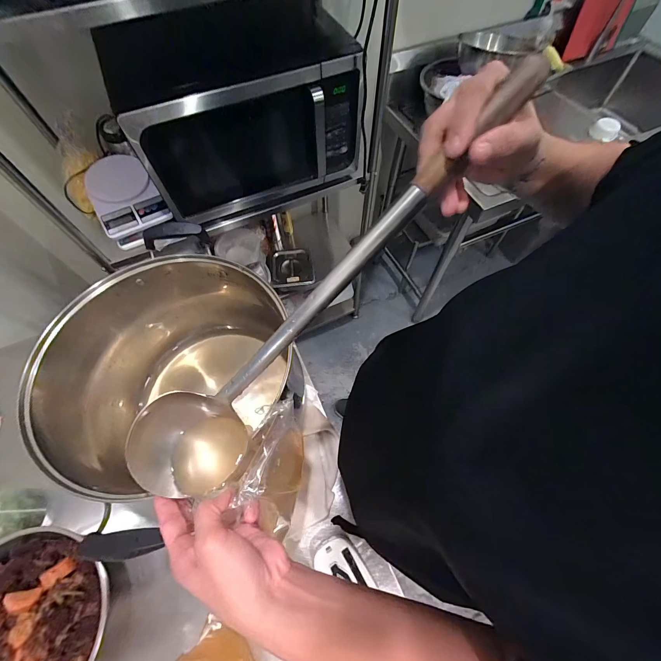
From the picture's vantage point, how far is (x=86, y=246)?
678 millimetres

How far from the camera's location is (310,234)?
140.3 centimetres

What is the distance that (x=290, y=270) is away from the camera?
113.6cm

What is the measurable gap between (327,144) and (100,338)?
0.62m

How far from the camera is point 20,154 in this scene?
75.6 cm

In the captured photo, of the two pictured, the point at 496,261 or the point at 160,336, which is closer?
the point at 160,336

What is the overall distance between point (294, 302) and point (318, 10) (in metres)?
0.82

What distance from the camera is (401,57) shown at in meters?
0.97

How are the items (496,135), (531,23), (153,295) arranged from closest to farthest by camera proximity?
(496,135), (153,295), (531,23)

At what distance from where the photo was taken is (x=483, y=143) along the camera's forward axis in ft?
0.70

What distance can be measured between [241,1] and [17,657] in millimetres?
932

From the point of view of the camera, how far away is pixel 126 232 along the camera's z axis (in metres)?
0.71

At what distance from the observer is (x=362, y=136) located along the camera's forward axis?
2.456ft

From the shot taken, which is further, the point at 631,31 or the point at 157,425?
the point at 631,31

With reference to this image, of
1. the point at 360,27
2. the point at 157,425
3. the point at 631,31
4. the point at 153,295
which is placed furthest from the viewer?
the point at 631,31

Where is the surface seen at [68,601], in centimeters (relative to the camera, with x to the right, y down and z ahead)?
(-35.0, 36.3, 41.4)

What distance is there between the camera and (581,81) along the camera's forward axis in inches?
46.65

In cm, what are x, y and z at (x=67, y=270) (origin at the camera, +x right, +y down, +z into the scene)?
(-90.1, -20.4, 106.1)

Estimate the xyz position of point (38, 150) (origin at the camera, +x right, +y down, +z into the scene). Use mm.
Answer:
(-719, -444, 763)

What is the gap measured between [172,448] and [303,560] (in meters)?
0.35

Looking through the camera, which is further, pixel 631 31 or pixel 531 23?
pixel 631 31

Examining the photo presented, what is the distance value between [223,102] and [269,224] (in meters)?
0.66
